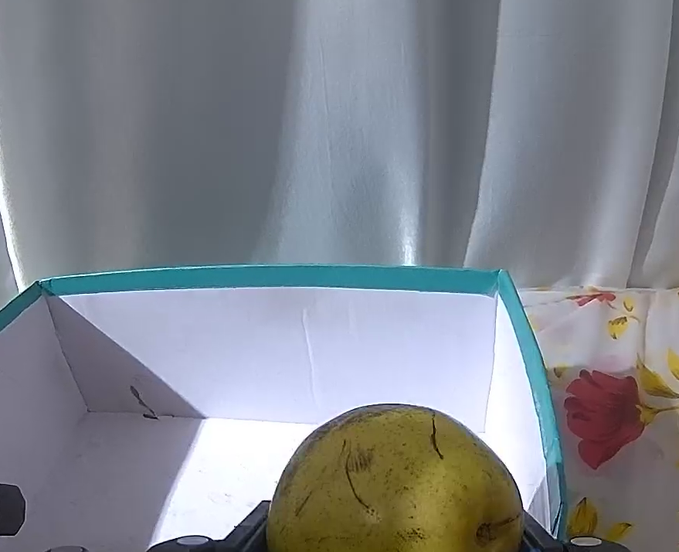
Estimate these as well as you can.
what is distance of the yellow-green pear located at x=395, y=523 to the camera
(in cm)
9.5 cm

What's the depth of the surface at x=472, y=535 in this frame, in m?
0.096 m

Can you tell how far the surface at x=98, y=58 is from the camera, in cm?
33.6 cm

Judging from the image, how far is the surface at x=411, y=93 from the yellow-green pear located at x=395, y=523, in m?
0.325 m

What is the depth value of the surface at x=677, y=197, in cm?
42.2 cm

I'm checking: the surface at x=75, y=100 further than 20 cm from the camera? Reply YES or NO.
YES

